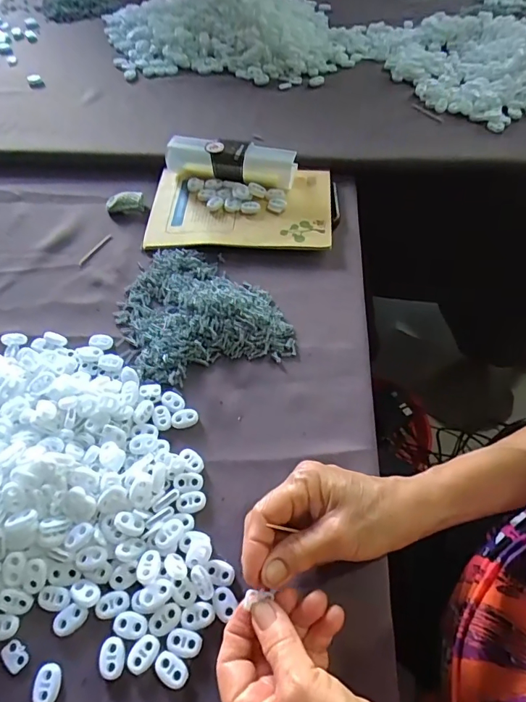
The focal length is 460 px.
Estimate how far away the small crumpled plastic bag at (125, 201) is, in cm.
53.9
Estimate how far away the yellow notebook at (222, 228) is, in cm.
52.4
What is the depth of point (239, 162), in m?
0.519
